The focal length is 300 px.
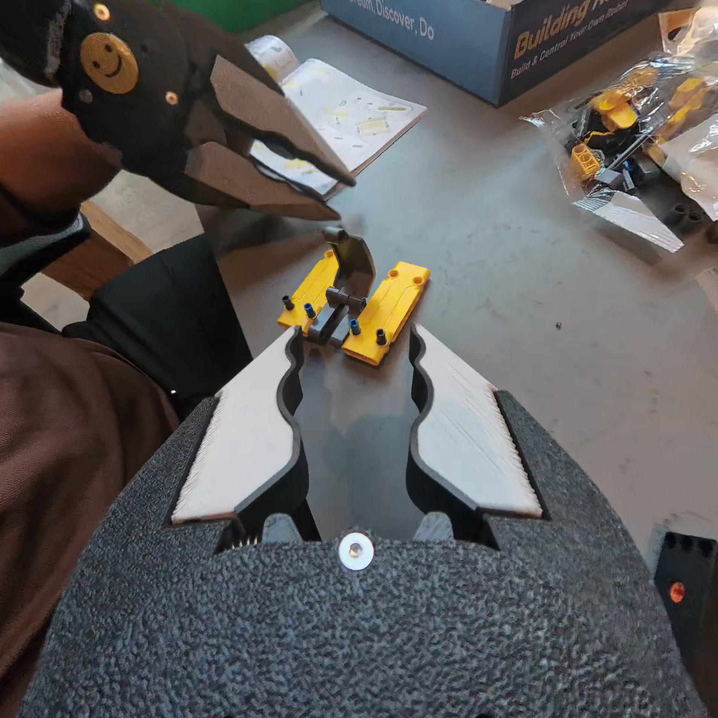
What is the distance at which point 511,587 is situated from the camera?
4.7 centimetres

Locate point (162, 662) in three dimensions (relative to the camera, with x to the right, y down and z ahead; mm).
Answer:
(-26, 40, 40)

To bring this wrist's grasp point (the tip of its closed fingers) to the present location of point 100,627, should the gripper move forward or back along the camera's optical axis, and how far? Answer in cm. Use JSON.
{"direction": "back", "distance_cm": 10.7}

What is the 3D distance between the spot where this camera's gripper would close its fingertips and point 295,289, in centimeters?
8.3

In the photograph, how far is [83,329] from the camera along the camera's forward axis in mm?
375

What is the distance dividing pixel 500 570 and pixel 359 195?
0.824 ft

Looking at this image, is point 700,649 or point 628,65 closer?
point 700,649

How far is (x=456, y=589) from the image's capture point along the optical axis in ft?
0.155

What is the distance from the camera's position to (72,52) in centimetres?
15.5

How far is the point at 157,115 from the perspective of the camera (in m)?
0.172

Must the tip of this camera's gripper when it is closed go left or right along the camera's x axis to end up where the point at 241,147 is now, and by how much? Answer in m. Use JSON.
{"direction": "left", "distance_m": 0.083}

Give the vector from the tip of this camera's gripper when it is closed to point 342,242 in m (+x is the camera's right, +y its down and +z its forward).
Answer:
(-0.008, -0.047, 0.006)

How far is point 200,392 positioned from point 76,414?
118 millimetres

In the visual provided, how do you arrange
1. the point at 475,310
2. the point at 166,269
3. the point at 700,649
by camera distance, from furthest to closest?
the point at 166,269 → the point at 475,310 → the point at 700,649

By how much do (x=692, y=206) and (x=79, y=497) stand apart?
0.406 meters

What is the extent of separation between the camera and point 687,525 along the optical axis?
119mm

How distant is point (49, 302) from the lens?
1.381 metres

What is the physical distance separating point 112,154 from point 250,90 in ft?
0.307

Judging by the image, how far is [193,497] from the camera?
0.064m

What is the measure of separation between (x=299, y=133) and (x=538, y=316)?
0.607 feet

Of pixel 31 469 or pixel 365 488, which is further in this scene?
pixel 31 469

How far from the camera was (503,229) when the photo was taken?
7.71 inches

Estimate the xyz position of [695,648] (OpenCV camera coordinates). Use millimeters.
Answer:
(101, 87, 90)

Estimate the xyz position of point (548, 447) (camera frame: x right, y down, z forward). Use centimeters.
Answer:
(4.8, 2.2, 7.6)

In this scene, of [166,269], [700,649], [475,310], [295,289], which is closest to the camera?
[700,649]

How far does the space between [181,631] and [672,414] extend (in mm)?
191

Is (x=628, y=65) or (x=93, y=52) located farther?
(x=628, y=65)
